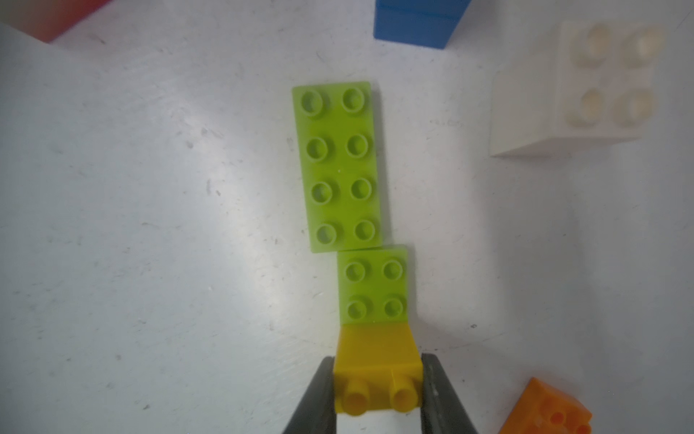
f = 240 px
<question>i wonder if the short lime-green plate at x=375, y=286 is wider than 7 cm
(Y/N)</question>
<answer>N</answer>
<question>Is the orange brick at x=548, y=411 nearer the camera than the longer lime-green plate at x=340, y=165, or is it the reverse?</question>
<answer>Of the orange brick at x=548, y=411 and the longer lime-green plate at x=340, y=165, the shallower in depth is the longer lime-green plate.</answer>
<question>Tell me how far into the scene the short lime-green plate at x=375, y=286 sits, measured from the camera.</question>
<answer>The scene depth at the short lime-green plate at x=375, y=286 is 10.5 cm.</answer>
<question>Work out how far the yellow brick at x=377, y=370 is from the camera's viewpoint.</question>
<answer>The scene depth at the yellow brick at x=377, y=370 is 8.3 cm.</answer>
